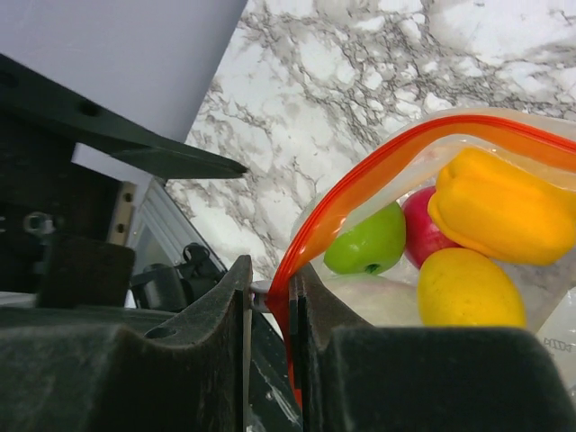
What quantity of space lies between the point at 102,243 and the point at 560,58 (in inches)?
16.01

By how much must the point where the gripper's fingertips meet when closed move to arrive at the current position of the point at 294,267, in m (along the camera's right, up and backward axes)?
(0.009, 0.000, 0.023)

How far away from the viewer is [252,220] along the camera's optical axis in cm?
55.5

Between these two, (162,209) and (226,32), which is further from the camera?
(162,209)

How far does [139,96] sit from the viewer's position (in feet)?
1.988

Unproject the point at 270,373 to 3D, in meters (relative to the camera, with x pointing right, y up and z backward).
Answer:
(-0.028, -0.230, -0.520)

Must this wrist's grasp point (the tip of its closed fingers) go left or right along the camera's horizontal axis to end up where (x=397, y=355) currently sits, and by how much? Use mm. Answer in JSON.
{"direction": "right", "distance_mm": 17}

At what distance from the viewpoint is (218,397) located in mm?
61

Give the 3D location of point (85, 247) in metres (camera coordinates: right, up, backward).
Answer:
(-0.111, -0.016, -0.191)

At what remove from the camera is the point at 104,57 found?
0.534 m

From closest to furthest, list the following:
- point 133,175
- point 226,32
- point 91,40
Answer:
point 91,40
point 226,32
point 133,175

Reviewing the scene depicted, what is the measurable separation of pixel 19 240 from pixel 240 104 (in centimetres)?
45.5

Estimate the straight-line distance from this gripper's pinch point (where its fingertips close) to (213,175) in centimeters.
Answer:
7.2

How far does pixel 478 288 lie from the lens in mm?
202

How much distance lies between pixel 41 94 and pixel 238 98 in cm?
44.7

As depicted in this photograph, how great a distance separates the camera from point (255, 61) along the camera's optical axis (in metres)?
0.563

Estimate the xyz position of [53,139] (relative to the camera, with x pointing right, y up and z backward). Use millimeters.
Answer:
(-121, 40, -179)

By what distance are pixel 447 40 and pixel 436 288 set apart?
0.299m

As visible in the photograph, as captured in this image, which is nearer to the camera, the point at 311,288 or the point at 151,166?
the point at 311,288

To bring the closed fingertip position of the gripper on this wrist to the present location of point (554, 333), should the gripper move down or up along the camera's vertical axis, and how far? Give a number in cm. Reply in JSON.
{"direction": "down", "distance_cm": 8.6}

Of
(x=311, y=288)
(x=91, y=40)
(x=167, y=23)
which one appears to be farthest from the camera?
(x=167, y=23)

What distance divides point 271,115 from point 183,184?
237mm

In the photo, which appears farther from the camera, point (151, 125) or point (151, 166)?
point (151, 125)

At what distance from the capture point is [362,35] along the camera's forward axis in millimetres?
446

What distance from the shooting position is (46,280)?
0.174 m

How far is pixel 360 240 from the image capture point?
25.4 centimetres

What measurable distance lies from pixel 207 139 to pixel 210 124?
0.026 meters
